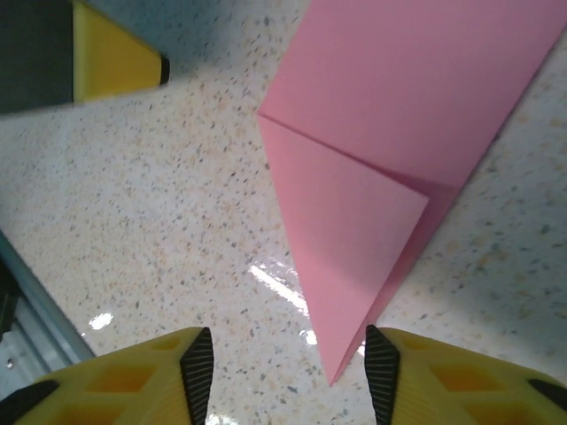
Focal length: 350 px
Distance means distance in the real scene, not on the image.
The spot at pixel column 522, row 66 and the spot at pixel column 551, row 179 sit about 4.0 centimetres from each other.
Between the spot at pixel column 73, row 66 and the spot at pixel column 275, row 180, the one that lies farther from the camera is the spot at pixel column 275, row 180.
In camera coordinates, the spot at pixel column 522, row 66 has a depth of 11.9 centimetres.
The camera depth at the spot at pixel column 506, row 297 is 12.1 centimetres.
Of the two, the spot at pixel column 551, row 179 and the spot at pixel column 250, row 313, the farther is the spot at pixel column 250, row 313.
The spot at pixel column 442, row 158 appears at a camera distance of 13.2 centimetres.
